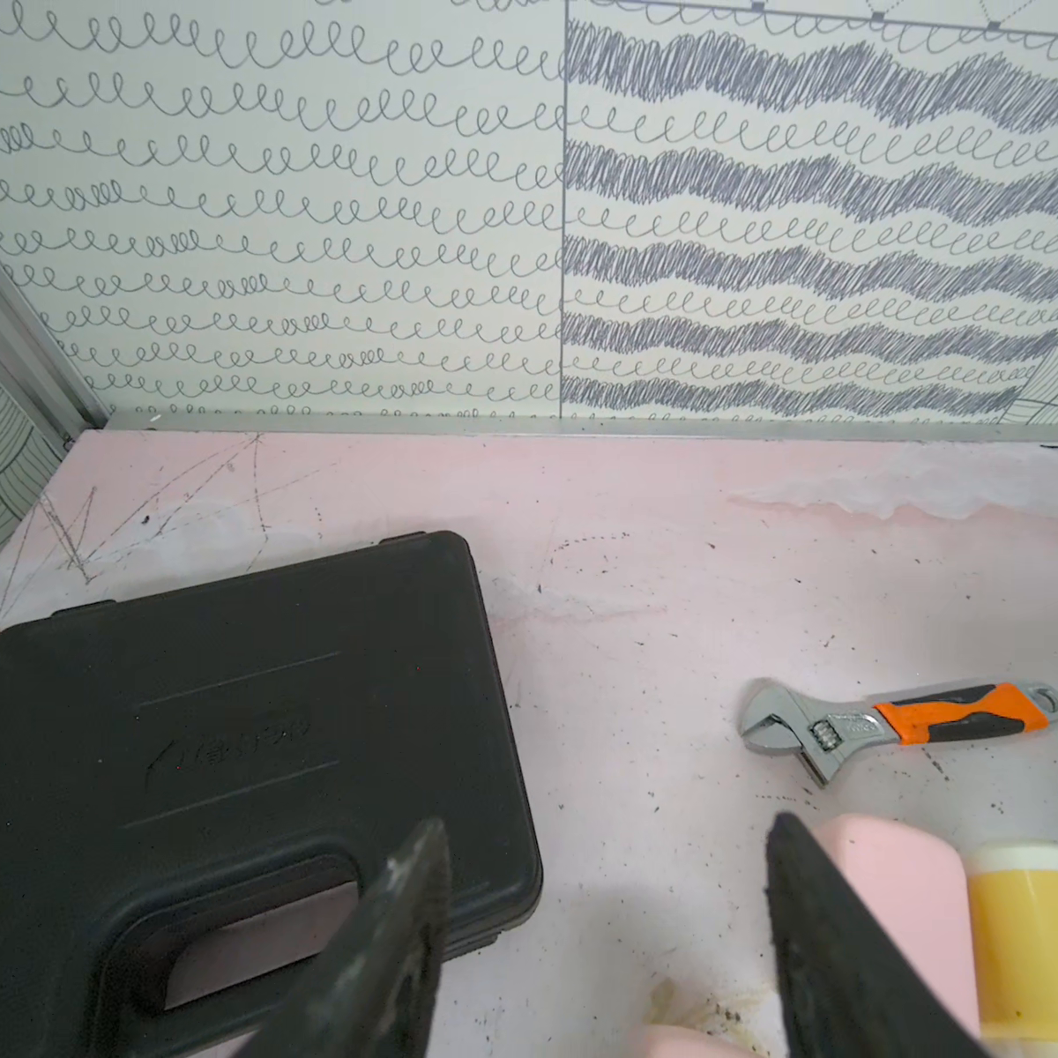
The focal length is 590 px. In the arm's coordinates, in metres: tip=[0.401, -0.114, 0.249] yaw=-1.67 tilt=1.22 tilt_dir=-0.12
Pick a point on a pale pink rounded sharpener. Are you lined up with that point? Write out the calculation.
Pale pink rounded sharpener: at (905, 872)
Spot straight below the gripper: (573, 1014)
Offset right in the image: about 0.128 m
Offset up in the image: about 0.036 m
Image right, in the arm's axes = (cos(yaw), sin(yaw)) = (cos(-1.67), sin(-1.67)) = (-0.099, -0.995)
Image up, in the arm's axes = (-sin(yaw), cos(yaw)) = (0.995, -0.099)
Move = offset right * image right + offset up * image up = 0.128 * (-0.099, -0.995) + 0.036 * (0.995, -0.099) = (0.023, -0.131) m
New position = tip + move = (0.401, -0.114) + (0.023, -0.131) = (0.424, -0.245) m
Distance to move = sqrt(0.023^2 + (-0.131)^2) = 0.133 m
Lined up (within 0.02 m)? 0.133 >= 0.02, so no
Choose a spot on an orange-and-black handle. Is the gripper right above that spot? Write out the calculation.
Orange-and-black handle: at (987, 711)
Spot straight below the gripper: (573, 1014)
Offset right in the image: about 0.238 m
Offset up in the image: about 0.132 m
Image right, in the arm's axes = (cos(yaw), sin(yaw)) = (cos(-1.67), sin(-1.67)) = (-0.099, -0.995)
Image up, in the arm's axes = (-sin(yaw), cos(yaw)) = (0.995, -0.099)
Move = offset right * image right + offset up * image up = 0.238 * (-0.099, -0.995) + 0.132 * (0.995, -0.099) = (0.108, -0.250) m
New position = tip + move = (0.401, -0.114) + (0.108, -0.250) = (0.509, -0.364) m
Distance to move = sqrt(0.108^2 + (-0.250)^2) = 0.272 m
Lined up (within 0.02 m)? 0.272 >= 0.02, so no
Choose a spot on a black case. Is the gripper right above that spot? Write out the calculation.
Black case: at (217, 740)
Spot straight below the gripper: (573, 1014)
Offset right in the image: about -0.163 m
Offset up in the image: about 0.082 m
Image right, in the arm's axes = (cos(yaw), sin(yaw)) = (cos(-1.67), sin(-1.67)) = (-0.099, -0.995)
Image up, in the arm's axes = (-sin(yaw), cos(yaw)) = (0.995, -0.099)
Move = offset right * image right + offset up * image up = -0.163 * (-0.099, -0.995) + 0.082 * (0.995, -0.099) = (0.098, 0.154) m
New position = tip + move = (0.401, -0.114) + (0.098, 0.154) = (0.499, 0.040) m
Distance to move = sqrt(0.098^2 + 0.154^2) = 0.183 m
Lined up (within 0.02 m)? 0.183 >= 0.02, so no
